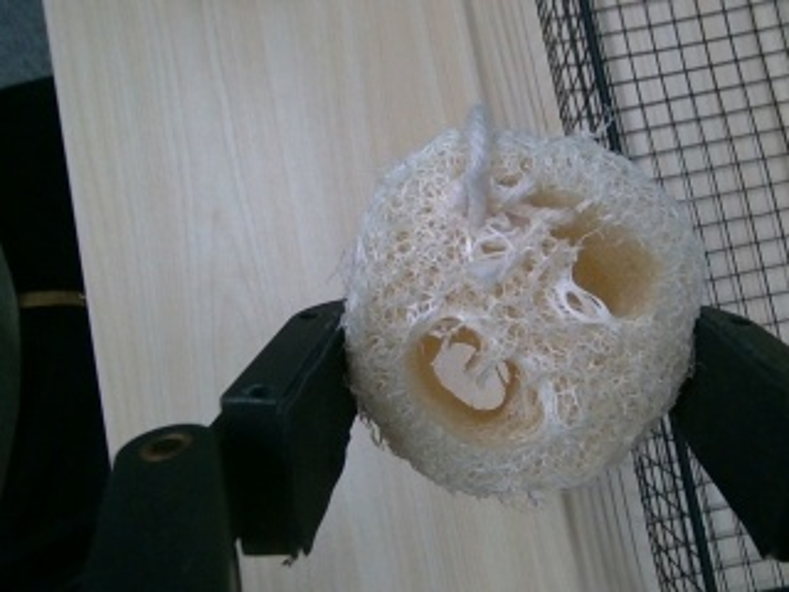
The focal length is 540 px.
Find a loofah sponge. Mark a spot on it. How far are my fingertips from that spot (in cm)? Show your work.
Where the fingertips would meet: at (505, 327), depth ≈ 11.2 cm
Loofah sponge: at (526, 272), depth ≈ 8.2 cm
Forward = object depth - fingertip depth = 8.2 - 11.2 = -3.0 cm
Right of the fingertips ≈ 0.1 cm
Down from the fingertips ≈ -1.0 cm
Straight-line distance = sqrt(forward^2 + right^2 + down^2) = sqrt((-3.0)^2 + 0.1^2 + (-1.0)^2) = 3.2 cm
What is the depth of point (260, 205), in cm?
26.4
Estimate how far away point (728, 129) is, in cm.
26.3
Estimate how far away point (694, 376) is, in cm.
9.0
